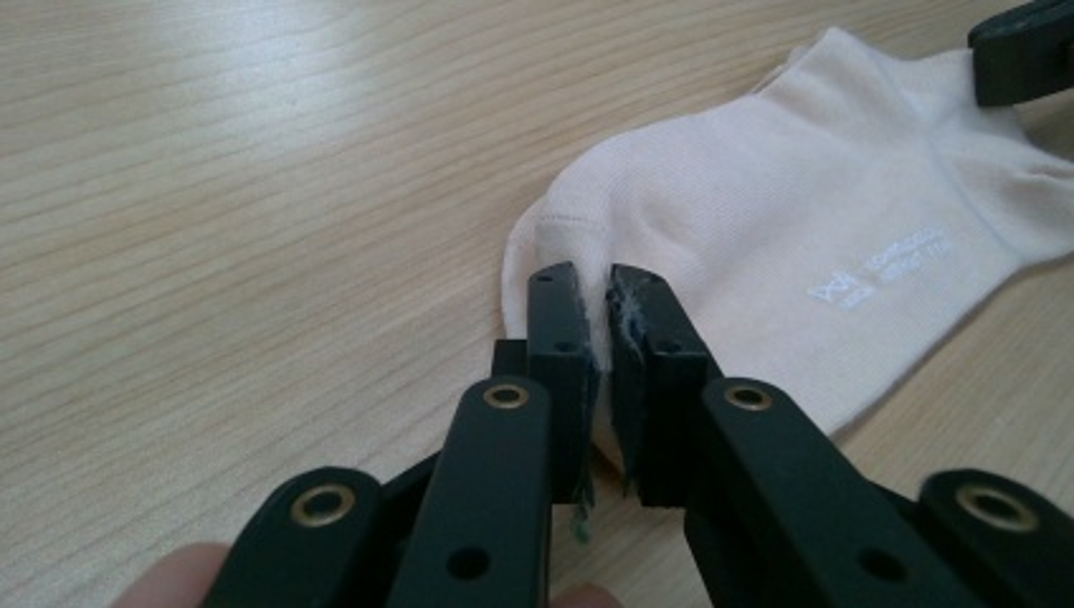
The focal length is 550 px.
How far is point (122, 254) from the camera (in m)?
0.11
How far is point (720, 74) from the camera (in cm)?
18.3
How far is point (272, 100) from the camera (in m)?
0.14
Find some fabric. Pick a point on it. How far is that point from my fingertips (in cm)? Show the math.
Where the fingertips would meet: at (584, 340), depth: about 11.4 cm
Fabric: at (834, 206), depth: about 14.2 cm
Ahead = object depth - fingertip depth = 14.2 - 11.4 = 2.8 cm
Right of the fingertips: about 6.8 cm
Down from the fingertips: about -3.3 cm
Distance = sqrt(ahead^2 + right^2 + down^2) = sqrt(2.8^2 + 6.8^2 + (-3.3)^2) = 8.1 cm
